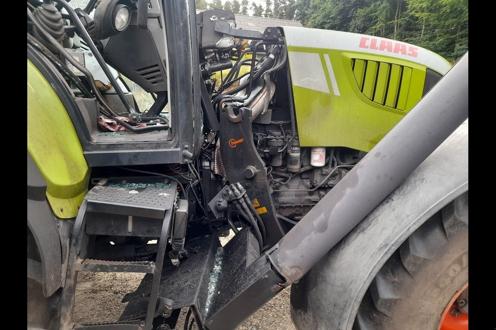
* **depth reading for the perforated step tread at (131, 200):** 1.7 meters
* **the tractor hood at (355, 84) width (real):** 0.8 meters
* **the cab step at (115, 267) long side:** 0.4 meters
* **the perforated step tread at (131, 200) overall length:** 0.4 meters
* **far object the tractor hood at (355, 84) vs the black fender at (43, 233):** The tractor hood
